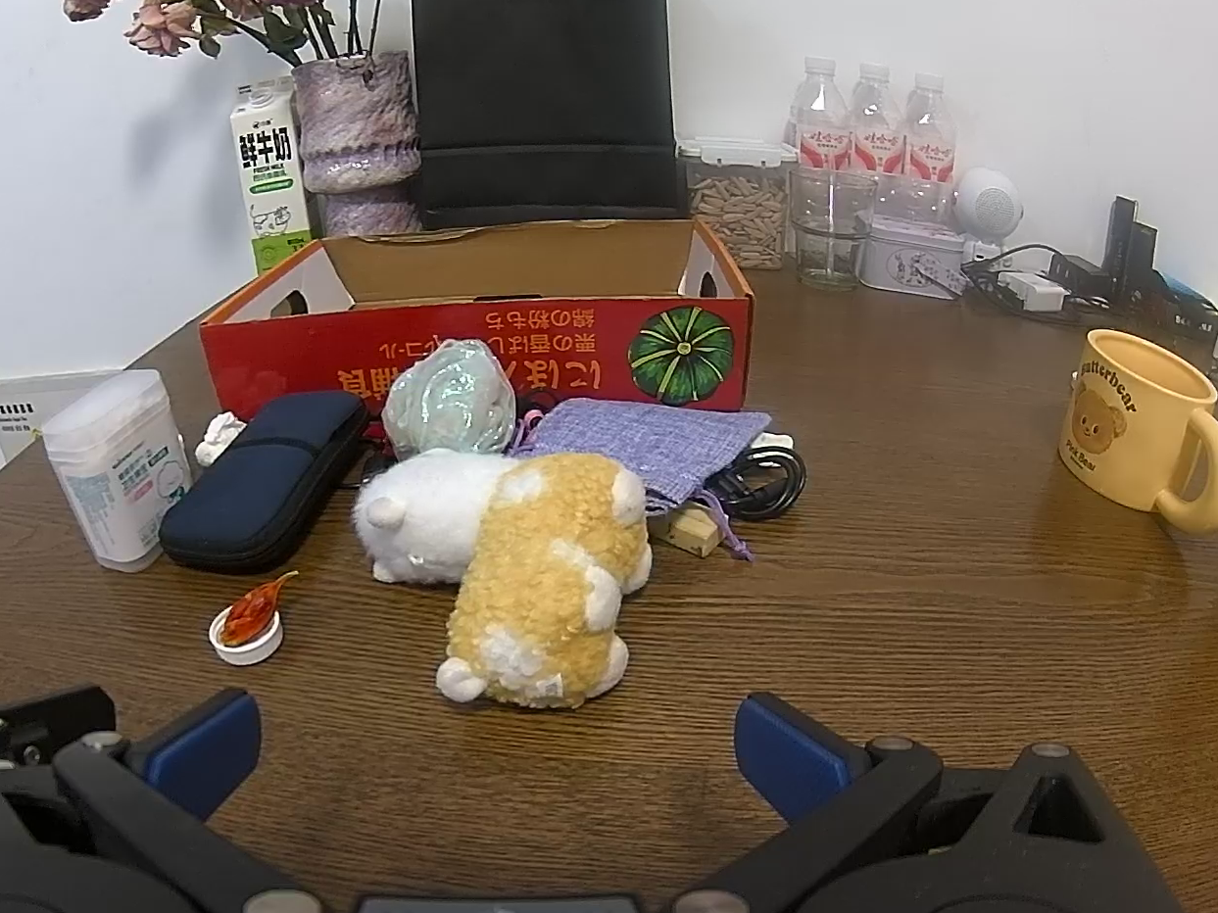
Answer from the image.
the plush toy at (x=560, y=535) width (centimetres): 5.2
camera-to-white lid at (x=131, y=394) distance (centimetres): 31.4
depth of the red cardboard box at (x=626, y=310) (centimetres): 37.9
